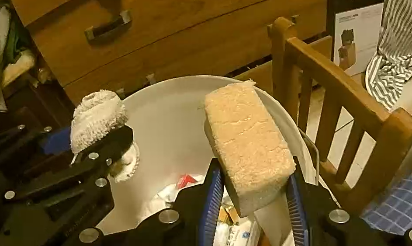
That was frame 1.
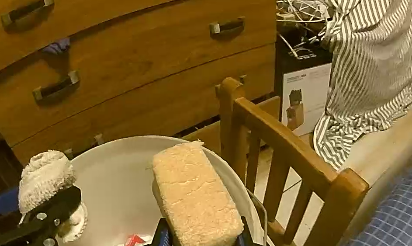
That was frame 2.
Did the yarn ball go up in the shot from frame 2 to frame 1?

yes

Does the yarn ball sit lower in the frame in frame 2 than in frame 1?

yes

